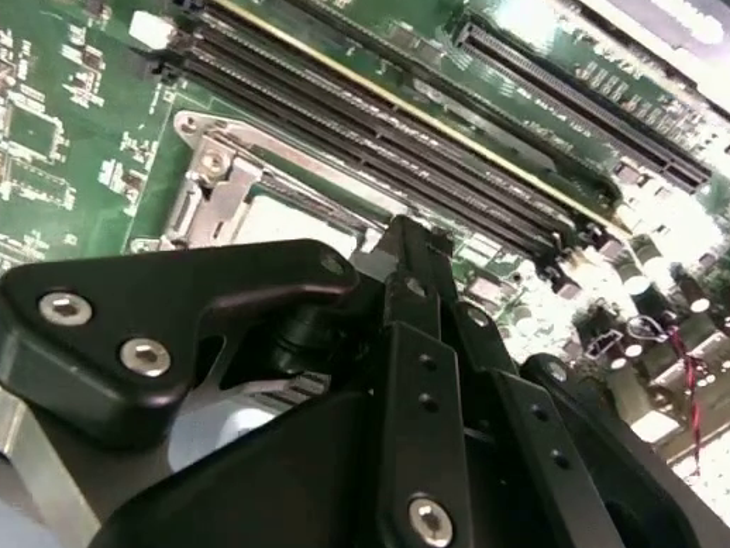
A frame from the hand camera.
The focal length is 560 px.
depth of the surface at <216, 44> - 15.9 cm.
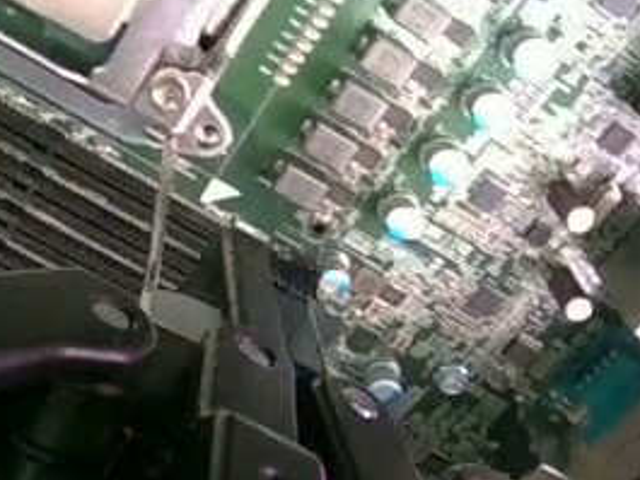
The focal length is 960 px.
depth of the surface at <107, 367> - 10.2 cm.
